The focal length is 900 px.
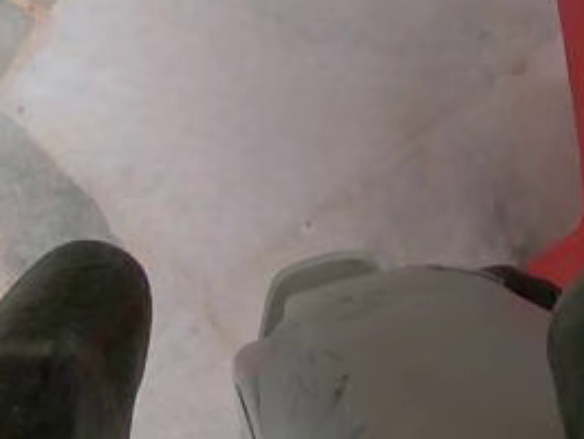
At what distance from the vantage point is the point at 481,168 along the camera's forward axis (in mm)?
556

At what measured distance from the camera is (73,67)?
55.8 cm

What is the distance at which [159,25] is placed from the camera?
0.566 m

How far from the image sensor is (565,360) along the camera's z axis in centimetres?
9.3

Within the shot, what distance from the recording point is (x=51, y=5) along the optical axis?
56.5cm

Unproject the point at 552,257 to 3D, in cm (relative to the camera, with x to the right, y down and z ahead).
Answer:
(14.1, 2.1, 49.2)

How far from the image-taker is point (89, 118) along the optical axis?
21.74 inches

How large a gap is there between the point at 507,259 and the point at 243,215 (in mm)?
162

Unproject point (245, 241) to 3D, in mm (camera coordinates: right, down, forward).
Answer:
(-28, 15, 541)

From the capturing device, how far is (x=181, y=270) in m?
0.536

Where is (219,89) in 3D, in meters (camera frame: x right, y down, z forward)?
(-0.045, -0.078, 0.559)

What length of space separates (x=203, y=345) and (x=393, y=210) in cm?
13.9

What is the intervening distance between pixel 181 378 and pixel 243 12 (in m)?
0.229

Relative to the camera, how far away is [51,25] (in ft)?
1.846

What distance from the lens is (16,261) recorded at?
53.5cm

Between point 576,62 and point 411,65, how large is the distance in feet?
0.441
